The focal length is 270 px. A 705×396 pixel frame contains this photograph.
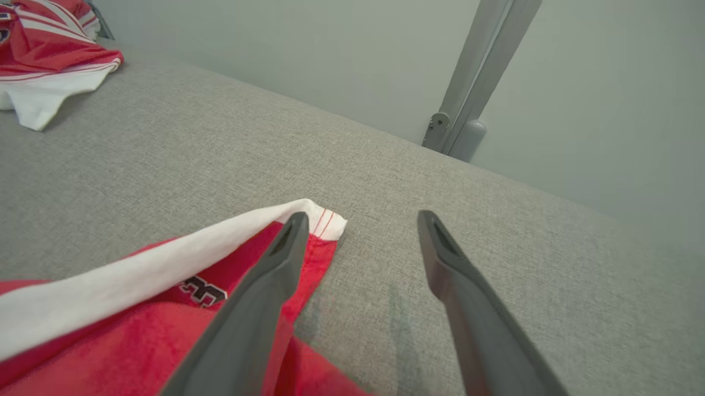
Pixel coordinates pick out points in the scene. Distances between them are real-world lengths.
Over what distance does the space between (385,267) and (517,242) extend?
0.360ft

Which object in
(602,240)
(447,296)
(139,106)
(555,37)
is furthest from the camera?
(555,37)

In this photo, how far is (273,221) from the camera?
15.9 cm

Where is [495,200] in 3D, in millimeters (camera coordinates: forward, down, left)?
(235, 2, -125)

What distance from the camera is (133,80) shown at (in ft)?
0.937

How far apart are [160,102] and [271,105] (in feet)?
0.351

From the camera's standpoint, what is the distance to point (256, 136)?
0.810ft

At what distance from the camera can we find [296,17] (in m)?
0.487

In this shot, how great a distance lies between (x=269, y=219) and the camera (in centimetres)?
15.6

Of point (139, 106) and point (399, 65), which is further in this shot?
point (399, 65)

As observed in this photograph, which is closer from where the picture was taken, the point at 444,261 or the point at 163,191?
the point at 444,261

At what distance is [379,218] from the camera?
204 mm

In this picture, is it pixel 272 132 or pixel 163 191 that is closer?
pixel 163 191

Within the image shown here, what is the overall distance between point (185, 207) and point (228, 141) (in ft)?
0.245

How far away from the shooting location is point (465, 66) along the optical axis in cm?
43.4

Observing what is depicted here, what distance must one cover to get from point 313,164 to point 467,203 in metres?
0.135

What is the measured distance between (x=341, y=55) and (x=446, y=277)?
0.515 metres

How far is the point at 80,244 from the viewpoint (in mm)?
167

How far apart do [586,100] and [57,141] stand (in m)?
0.632

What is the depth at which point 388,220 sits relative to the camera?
20.4 centimetres

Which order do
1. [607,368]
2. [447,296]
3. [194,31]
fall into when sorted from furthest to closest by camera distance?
[194,31] > [607,368] > [447,296]

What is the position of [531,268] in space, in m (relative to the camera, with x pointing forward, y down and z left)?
(0.194, 0.051, -0.130)

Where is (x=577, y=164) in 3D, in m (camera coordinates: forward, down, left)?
(0.464, -0.059, -0.393)
